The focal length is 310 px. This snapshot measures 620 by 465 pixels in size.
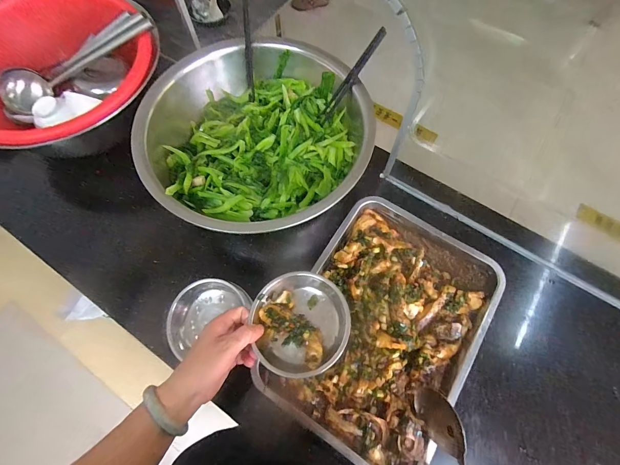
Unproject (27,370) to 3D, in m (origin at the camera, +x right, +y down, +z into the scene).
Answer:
(-1.179, 0.575, 1.282)

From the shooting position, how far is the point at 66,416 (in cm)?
139.8

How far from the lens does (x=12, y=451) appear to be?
134.4 cm

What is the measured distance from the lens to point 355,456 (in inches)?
17.82

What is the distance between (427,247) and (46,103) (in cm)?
81.5

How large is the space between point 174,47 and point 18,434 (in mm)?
1753

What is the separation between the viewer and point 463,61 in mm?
2166

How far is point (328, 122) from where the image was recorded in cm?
64.3

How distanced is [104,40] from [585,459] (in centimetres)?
114.2

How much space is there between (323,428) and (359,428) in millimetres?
55

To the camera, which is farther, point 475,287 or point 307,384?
point 475,287

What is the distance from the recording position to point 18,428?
1324 millimetres

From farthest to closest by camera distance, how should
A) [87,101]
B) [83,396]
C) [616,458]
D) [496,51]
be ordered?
[496,51] > [83,396] > [87,101] > [616,458]

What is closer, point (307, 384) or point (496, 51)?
point (307, 384)

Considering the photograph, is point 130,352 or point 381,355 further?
point 130,352

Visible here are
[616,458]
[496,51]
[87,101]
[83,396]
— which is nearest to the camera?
[616,458]

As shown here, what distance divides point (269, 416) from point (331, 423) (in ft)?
0.372

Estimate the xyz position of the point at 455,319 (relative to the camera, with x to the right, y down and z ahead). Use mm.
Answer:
(253, 152, 533)

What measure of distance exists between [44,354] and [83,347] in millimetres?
132

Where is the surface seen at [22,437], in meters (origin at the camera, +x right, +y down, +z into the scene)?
(-1.251, 0.889, 1.337)

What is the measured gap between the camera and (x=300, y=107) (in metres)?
0.642

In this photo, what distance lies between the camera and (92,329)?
134.3cm

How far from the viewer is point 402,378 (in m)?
0.494
